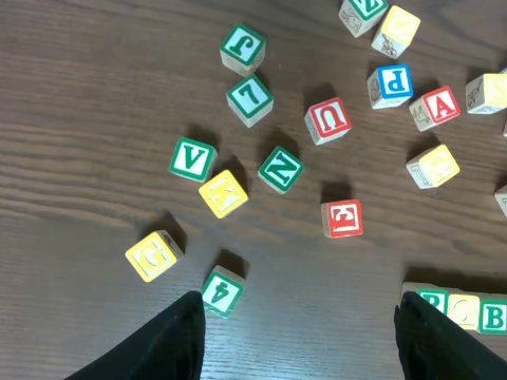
1. In the frame, which way do you look from the green block near (280, 170) to find the yellow-faced wooden cube near (155, 252): down or up?
[A] up
[B] down
B
2. As the camera sees it, how much left or right, up or down, and forward or back does the yellow block near (222, 191) need to travel to get to the yellow-faced wooden cube near (155, 252)?
[A] right 5.1 centimetres, then up 4.9 centimetres, then back 1.0 centimetres
[B] right 5.1 centimetres, then down 4.9 centimetres, then back 1.0 centimetres
[C] left 5.1 centimetres, then up 4.9 centimetres, then back 1.0 centimetres
[D] left 5.1 centimetres, then down 4.9 centimetres, then back 1.0 centimetres
D
3. is the robot hand on the right or left of the green block near (280, 170) in this shot?
[A] right
[B] left
A
4. In the image, is the red-lettered cube near (327, 119) up or down from the yellow block near (222, 191)?
[A] up
[B] down
A
5. are my fingertips left of the red-lettered cube near (327, 119)?
[A] Yes
[B] No
A
